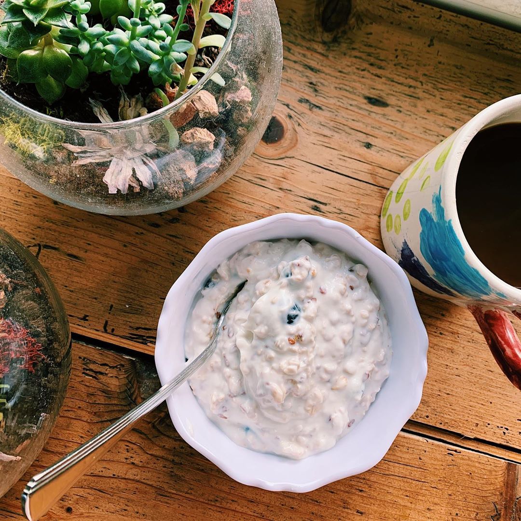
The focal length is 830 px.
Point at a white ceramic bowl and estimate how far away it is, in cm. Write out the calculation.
Position in the image: (380, 409)
Edge pixels: (247, 224), (345, 476)
Size in the image = √((345 - 247)² + (476 - 224)²) = 270 px
Actual size ≈ 13.8 cm
Distance = focal length × actual size / size in the image = 830 × 13.8 / 270 = 42.4 cm
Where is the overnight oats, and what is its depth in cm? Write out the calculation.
Position in the image: (290, 347)
Edge pixels: (276, 453), (304, 240)
Size in the image = √((304 - 276)² + (453 - 240)²) = 215 px
Actual size ≈ 10.8 cm
Distance = focal length × actual size / size in the image = 830 × 10.8 / 215 = 41.7 cm
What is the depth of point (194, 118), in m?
0.375
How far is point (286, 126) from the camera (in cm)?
47.4
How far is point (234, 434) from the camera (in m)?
0.427
